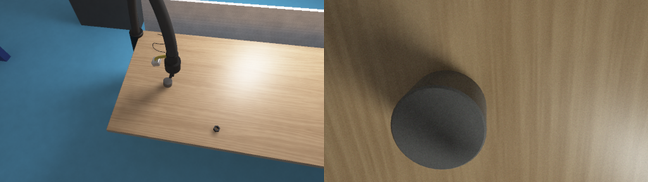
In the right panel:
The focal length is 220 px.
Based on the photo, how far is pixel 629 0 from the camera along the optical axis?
0.118 meters

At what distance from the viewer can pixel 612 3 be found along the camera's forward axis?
4.66 inches

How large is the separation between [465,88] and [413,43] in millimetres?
42

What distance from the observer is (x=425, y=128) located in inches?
4.30

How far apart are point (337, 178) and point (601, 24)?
200 millimetres

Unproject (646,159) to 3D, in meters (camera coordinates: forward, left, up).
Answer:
(0.152, -0.110, -0.048)

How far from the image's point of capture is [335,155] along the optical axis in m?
0.151

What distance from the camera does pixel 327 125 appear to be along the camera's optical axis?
0.143 meters

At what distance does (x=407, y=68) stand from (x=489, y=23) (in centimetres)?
5.5

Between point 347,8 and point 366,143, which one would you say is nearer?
point 347,8

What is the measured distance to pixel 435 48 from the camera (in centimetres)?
12.6

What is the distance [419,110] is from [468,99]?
0.081ft

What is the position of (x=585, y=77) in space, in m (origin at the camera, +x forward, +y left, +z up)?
(0.132, -0.059, 0.008)

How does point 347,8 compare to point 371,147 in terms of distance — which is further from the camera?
point 371,147

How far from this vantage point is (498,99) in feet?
0.449

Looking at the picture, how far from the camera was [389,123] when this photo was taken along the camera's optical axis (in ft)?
0.468

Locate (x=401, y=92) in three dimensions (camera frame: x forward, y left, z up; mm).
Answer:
(135, 52, -1)

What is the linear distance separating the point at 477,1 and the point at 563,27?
49 mm

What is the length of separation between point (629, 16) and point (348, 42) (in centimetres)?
15.7

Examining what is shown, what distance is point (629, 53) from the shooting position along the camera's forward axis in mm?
127

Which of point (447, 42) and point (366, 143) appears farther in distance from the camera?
point (366, 143)
